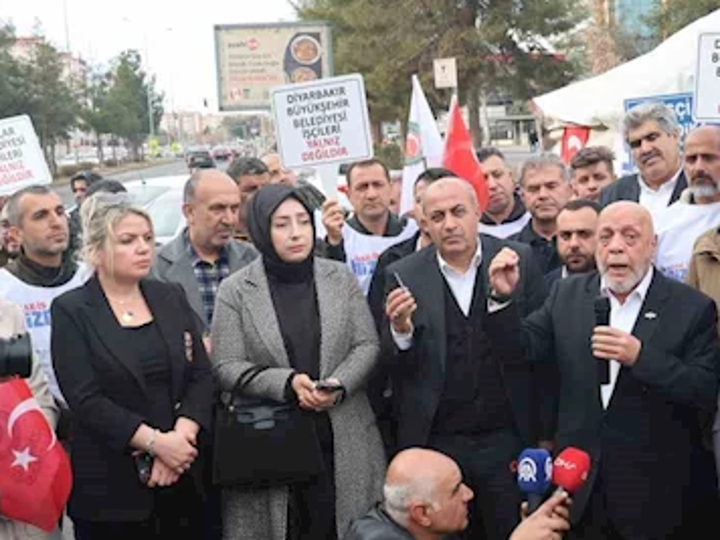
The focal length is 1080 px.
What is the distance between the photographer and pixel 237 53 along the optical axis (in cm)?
3212

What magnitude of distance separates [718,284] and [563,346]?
29.4 inches

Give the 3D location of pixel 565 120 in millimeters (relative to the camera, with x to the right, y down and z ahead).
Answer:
(2907, -2118, 15154)

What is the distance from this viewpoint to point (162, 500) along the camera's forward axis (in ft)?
13.3

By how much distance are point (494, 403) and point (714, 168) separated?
5.66ft

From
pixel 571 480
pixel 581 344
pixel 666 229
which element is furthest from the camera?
pixel 666 229

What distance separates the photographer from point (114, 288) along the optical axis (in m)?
4.11

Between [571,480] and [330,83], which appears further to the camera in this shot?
[330,83]

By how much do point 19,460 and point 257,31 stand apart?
2903cm

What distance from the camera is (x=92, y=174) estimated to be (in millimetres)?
11572

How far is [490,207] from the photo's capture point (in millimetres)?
6837

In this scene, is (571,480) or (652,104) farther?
(652,104)

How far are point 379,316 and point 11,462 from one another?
1529mm

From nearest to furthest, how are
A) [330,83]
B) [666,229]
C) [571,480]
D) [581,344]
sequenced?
[571,480] → [581,344] → [666,229] → [330,83]

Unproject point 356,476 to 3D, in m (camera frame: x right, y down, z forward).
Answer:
(-0.01, 0.81, 4.31)

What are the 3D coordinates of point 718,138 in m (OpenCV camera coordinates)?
(1.70, -0.62, 5.03)

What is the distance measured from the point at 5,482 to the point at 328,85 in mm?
3764

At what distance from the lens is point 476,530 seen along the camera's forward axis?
4282 millimetres

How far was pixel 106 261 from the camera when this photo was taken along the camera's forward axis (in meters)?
4.07

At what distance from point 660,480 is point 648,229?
0.91 metres

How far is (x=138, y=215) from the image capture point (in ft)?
13.4

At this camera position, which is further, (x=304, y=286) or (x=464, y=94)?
(x=464, y=94)

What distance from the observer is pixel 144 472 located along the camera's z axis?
3949 millimetres
